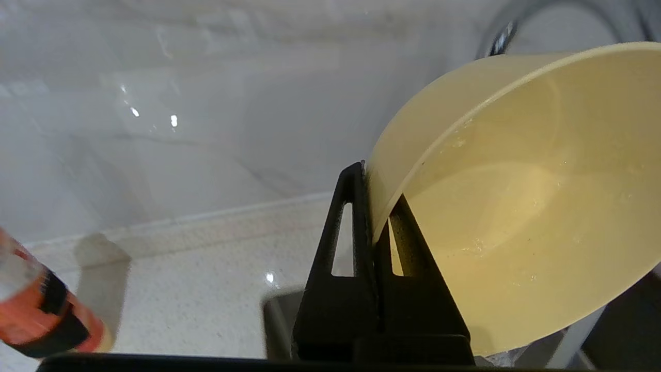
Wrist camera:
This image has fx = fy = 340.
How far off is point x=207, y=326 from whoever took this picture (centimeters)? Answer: 38.1cm from the camera.
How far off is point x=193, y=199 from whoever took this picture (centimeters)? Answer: 43.4cm from the camera.
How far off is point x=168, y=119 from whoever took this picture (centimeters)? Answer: 36.9cm from the camera.
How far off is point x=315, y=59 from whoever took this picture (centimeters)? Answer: 36.6cm from the camera.
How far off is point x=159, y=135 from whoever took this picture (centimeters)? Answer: 37.7cm from the camera.
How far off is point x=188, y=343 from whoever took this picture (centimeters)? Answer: 36.9cm from the camera.
